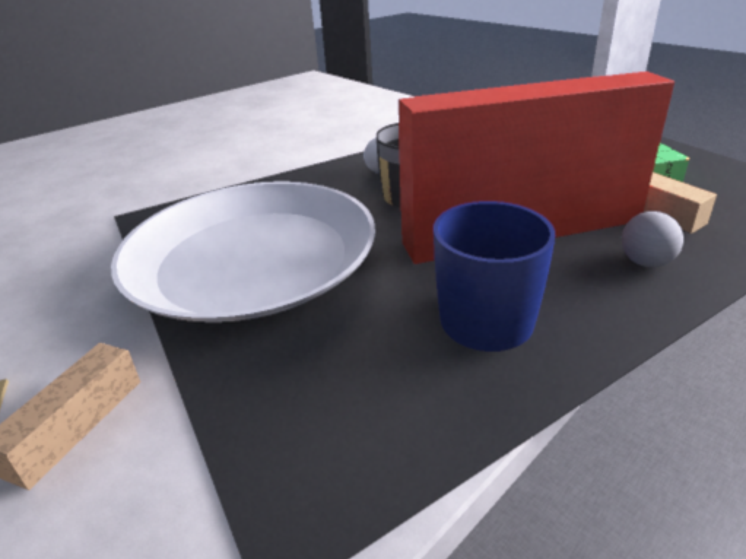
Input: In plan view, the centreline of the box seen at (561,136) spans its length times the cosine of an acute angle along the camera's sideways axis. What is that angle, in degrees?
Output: 14
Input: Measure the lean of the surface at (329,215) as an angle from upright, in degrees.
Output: 56
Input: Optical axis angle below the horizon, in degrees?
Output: 36
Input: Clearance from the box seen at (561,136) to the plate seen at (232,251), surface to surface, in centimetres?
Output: 2.3
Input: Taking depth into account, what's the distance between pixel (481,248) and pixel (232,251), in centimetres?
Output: 20.6
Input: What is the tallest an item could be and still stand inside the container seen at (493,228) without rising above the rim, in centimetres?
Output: 6.5
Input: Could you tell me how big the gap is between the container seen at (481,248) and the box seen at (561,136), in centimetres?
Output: 4.2
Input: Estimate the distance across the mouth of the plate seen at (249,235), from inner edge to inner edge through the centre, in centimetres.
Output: 19.2
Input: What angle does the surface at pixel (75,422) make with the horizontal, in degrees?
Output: 90
